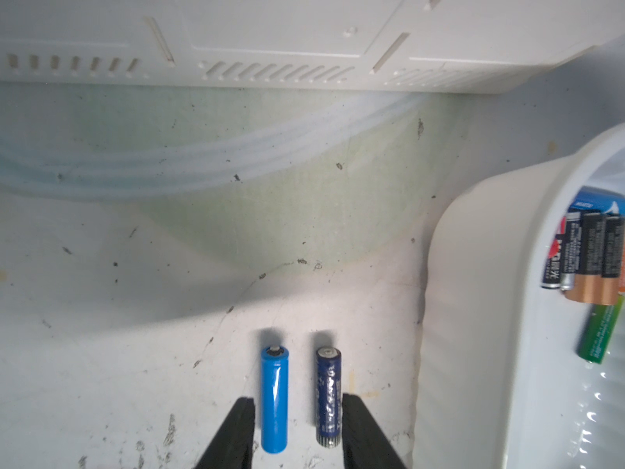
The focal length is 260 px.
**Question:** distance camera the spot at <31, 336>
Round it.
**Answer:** 11 cm or so.

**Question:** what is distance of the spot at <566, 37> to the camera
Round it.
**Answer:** It's roughly 10 cm from the lens.

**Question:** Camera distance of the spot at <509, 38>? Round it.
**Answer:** Depth: 10 cm.

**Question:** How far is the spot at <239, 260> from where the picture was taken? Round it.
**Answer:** The spot at <239, 260> sits about 13 cm away.

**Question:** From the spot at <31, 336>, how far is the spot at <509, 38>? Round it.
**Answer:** It comes to 22 cm.

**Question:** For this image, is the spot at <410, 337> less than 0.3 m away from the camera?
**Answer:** yep

